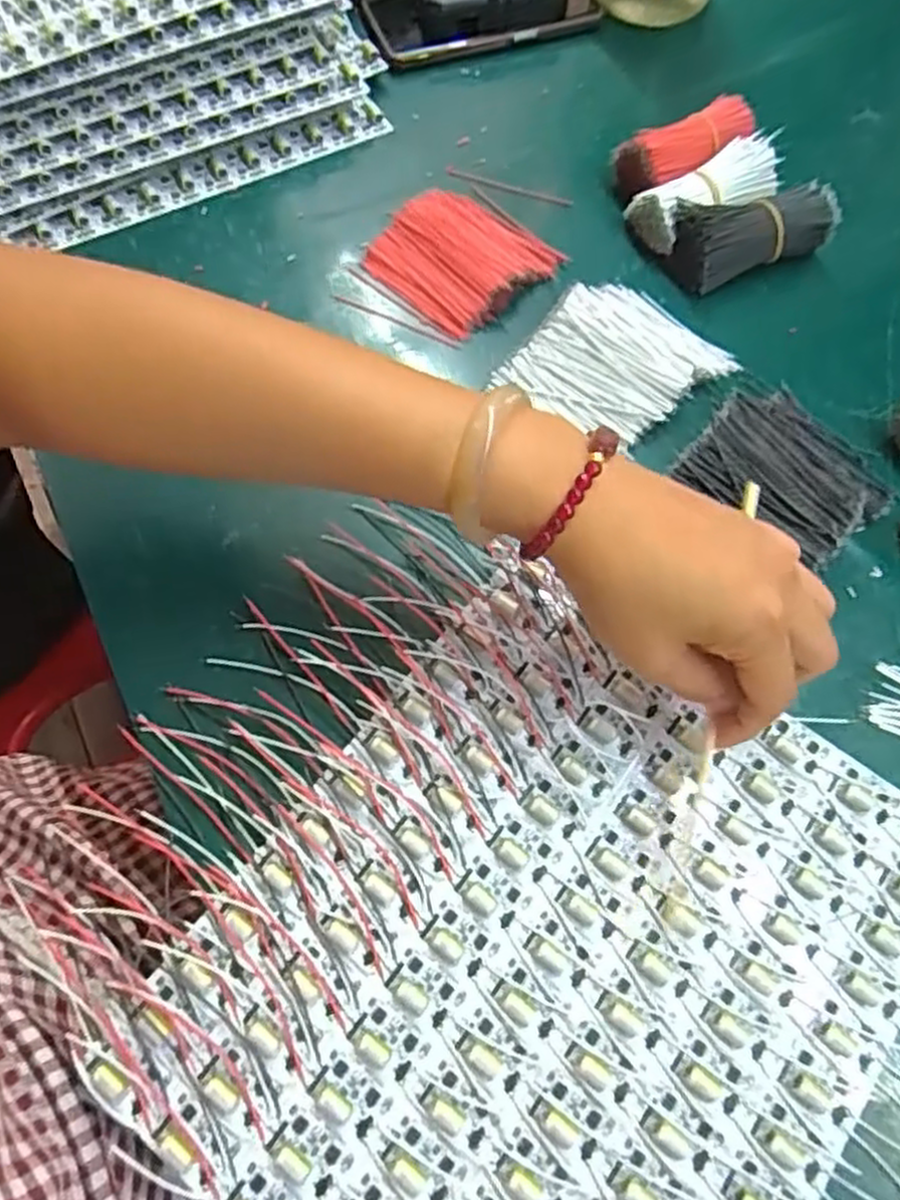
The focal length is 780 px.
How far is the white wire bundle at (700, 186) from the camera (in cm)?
46.9
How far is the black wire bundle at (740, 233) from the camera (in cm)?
46.0
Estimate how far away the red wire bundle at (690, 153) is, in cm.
48.7
